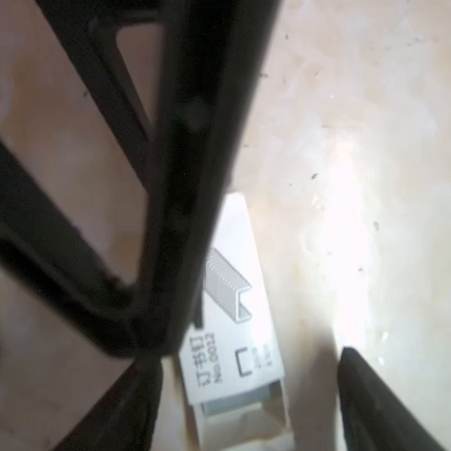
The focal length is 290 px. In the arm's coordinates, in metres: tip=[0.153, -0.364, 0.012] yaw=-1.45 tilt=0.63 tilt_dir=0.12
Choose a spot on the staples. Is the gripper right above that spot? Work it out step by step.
Staples: pixel (227, 406)
Where the gripper would land: (247, 368)
Offset right in the image ≈ -0.007 m
Offset up in the image ≈ -0.006 m
Image right, in the arm's axes = (cos(yaw), sin(yaw)) = (cos(-1.45), sin(-1.45)) = (0.121, -0.993)
Image up, in the arm's axes = (-sin(yaw), cos(yaw)) = (0.993, 0.121)
Move = offset right × image right + offset up × image up = -0.007 × (0.121, -0.993) + (-0.006) × (0.993, 0.121) = (-0.007, 0.006) m
Target = tip + move = (0.153, -0.364) + (-0.007, 0.006) = (0.146, -0.358) m
Distance to move = √((-0.007)² + 0.006²) = 0.009 m
Lined up (within 0.02 m)? 0.009 < 0.02, so yes
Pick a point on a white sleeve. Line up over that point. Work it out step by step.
White sleeve: pixel (235, 304)
Where the gripper would land: (247, 368)
Offset right in the image ≈ -0.004 m
Offset up in the image ≈ 0.021 m
Image right, in the arm's axes = (cos(yaw), sin(yaw)) = (cos(-1.45), sin(-1.45)) = (0.121, -0.993)
Image up, in the arm's axes = (-sin(yaw), cos(yaw)) = (0.993, 0.121)
Move = offset right × image right + offset up × image up = -0.004 × (0.121, -0.993) + 0.021 × (0.993, 0.121) = (0.020, 0.007) m
Target = tip + move = (0.153, -0.364) + (0.020, 0.007) = (0.173, -0.357) m
Distance to move = √(0.020² + 0.007²) = 0.021 m
Lined up before moving (within 0.02 m)? 0.021 ≥ 0.02, so no
